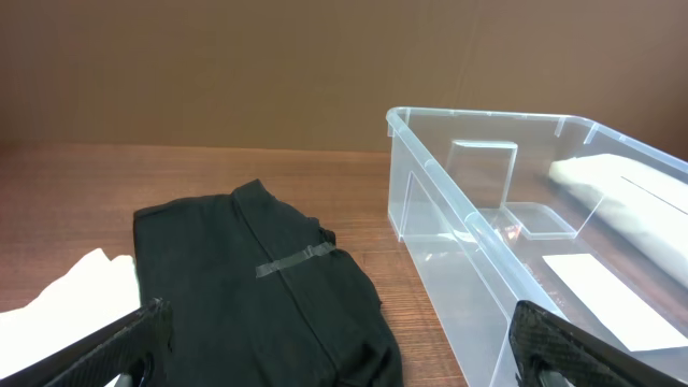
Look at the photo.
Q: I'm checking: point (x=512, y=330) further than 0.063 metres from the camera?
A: yes
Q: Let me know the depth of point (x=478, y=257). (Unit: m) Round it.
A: Roughly 0.21 metres from the viewpoint.
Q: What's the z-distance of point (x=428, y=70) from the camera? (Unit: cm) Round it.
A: Approximately 56 centimetres.
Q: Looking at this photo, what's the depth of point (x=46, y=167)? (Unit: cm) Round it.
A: Close to 50 centimetres.
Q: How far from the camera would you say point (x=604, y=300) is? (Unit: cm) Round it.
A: It's 35 centimetres away.
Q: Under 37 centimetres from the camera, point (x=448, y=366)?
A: yes
